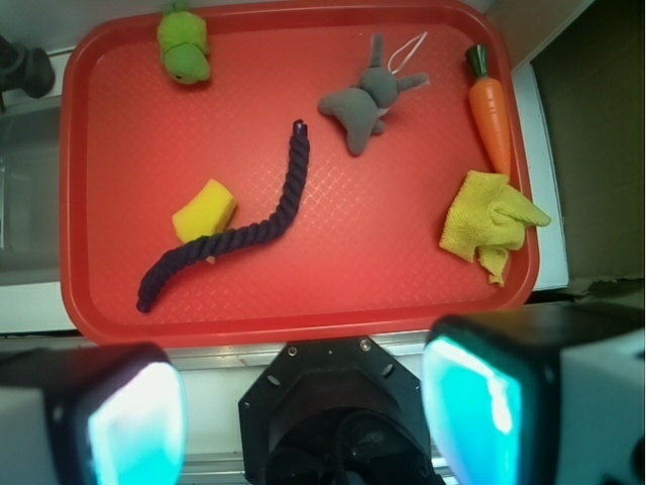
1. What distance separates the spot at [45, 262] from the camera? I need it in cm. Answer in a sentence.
The camera sees the spot at [45, 262] at a depth of 29.8 centimetres.
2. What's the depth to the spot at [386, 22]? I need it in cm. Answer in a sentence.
The spot at [386, 22] sits 30.4 centimetres from the camera.
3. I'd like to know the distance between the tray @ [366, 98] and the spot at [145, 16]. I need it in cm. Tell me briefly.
Straight-line distance, the tray @ [366, 98] to the spot at [145, 16]: 22.4 centimetres.
